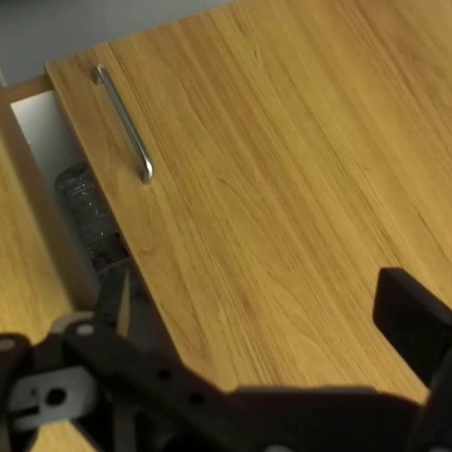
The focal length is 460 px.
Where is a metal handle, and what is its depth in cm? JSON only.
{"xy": [102, 77], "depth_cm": 37.7}
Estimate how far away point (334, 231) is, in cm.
39.1
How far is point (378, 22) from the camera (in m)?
0.456
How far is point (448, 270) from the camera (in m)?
0.393
